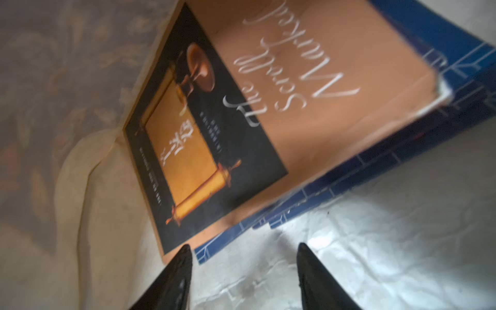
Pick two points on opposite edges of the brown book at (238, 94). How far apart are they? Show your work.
Actual span ≈ 19.9 cm
Opposite edges: (132, 156), (379, 14)
Apparent span = sqrt((379 - 132)^2 + (156 - 14)^2) = 285 px
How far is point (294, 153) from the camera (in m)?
0.09
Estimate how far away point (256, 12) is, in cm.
9.7
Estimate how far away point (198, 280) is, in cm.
18.3
